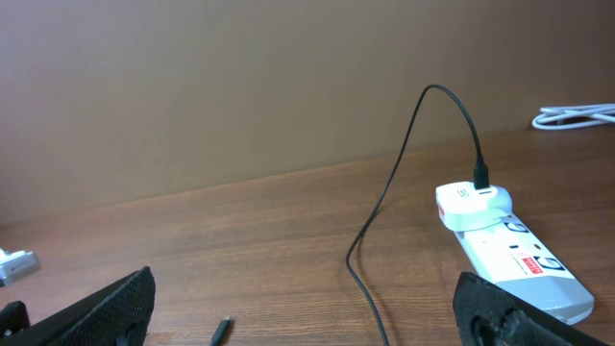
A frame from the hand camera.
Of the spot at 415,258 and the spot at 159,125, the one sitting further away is the spot at 159,125.
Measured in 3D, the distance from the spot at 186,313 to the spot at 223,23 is 18.3 inches.
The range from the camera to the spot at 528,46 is 19.9 inches.
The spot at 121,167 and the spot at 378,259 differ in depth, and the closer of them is the spot at 378,259.
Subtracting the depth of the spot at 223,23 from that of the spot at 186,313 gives -7.2 inches.
